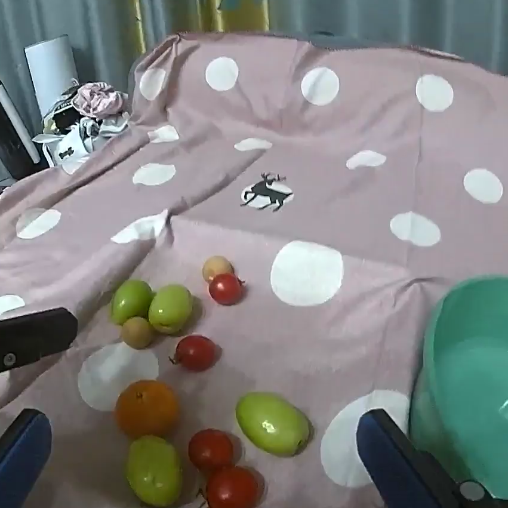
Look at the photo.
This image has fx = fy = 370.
What width must the gripper clear to close on the green fruit near (267, 418)?
A) 1.4 in B) 0.5 in C) 0.3 in D) 0.8 in
A
How far is the green fruit near (267, 418) from me, looking through this camera?
A) 8.7 in B) 5.1 in C) 25.6 in D) 15.0 in
A
For this image, determine the depth of the red tomato near (211, 447).
A) 66.9 in B) 8.7 in C) 17.1 in D) 33.8 in
B
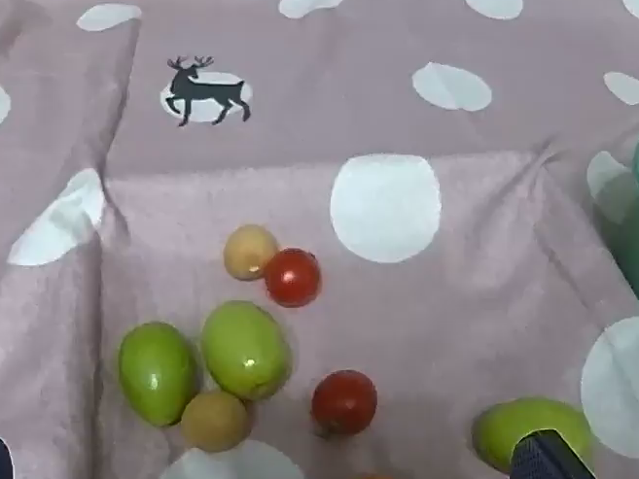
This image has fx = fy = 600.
What width must the gripper clear to close on the oval green fruit near (158, 370)?
A) 2.7 in B) 1.3 in C) 5.4 in
B
How far is the pink polka-dot blanket near (406, 46) from me, looking through this camera?
A) 19.8 in B) 69.0 in C) 10.6 in D) 36.9 in
A
For this image, determine the depth of the oval green fruit near (158, 370).
A) 6.9 in B) 9.8 in C) 13.9 in D) 19.8 in
B
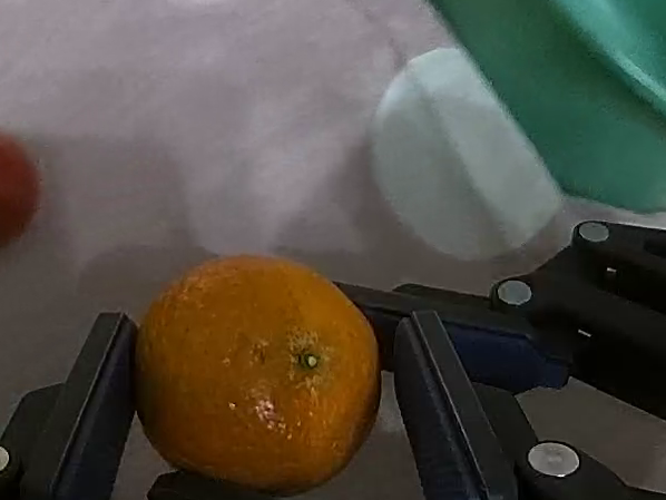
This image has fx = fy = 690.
What width must the gripper clear to close on the orange near (254, 358)?
A) 1.6 in B) 0.3 in C) 1.0 in D) 0.6 in
A
How far is the green plastic bowl near (600, 91) from me, looking through this camera?
A) 8.0 in B) 13.7 in C) 23.5 in
A
For this image, determine the depth of the orange near (254, 358).
A) 15.8 in B) 4.0 in C) 7.9 in
B
